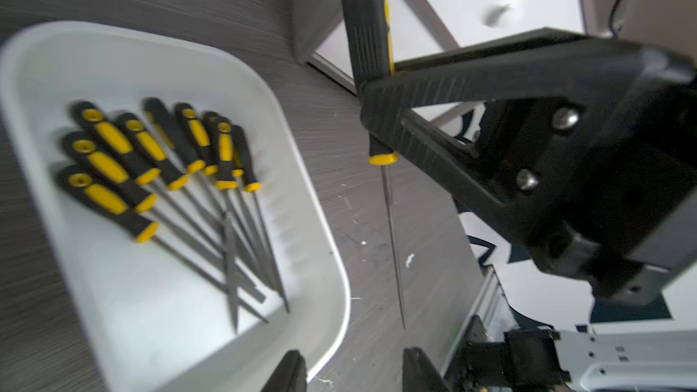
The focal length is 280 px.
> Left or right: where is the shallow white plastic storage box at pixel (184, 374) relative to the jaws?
left
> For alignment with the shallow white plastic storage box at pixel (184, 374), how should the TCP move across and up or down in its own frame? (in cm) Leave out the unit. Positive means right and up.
(-11.5, -9.4)
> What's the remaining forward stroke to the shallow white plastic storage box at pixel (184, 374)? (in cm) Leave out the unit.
6.1
